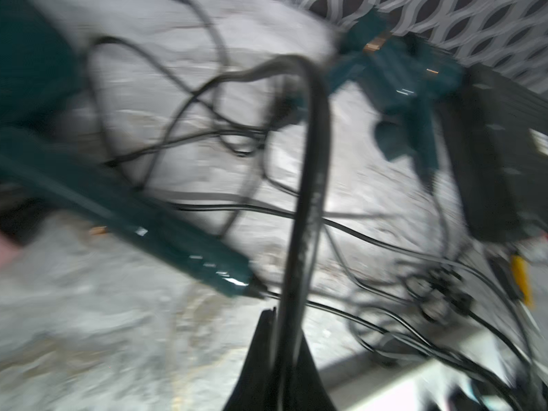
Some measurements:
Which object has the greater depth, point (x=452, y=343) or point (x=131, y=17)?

point (x=452, y=343)

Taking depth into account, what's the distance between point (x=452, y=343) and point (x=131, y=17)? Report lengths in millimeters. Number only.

462

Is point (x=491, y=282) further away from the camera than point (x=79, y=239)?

Yes

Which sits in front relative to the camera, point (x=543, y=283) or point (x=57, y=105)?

point (x=57, y=105)

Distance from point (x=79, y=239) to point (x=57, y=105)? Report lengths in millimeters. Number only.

85

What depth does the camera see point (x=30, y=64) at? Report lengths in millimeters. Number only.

129

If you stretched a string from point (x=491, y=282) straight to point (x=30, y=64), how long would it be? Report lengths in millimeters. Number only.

562

